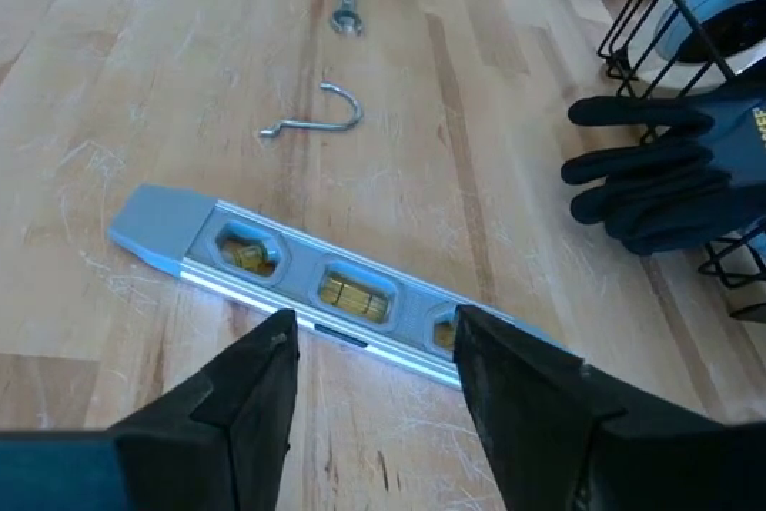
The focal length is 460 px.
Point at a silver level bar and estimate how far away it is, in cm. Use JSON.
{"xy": [305, 284], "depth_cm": 20.8}
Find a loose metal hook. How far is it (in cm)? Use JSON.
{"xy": [327, 126], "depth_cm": 28.7}
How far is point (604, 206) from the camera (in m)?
0.265
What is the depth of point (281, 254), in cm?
21.3
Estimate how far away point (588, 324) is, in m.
0.251
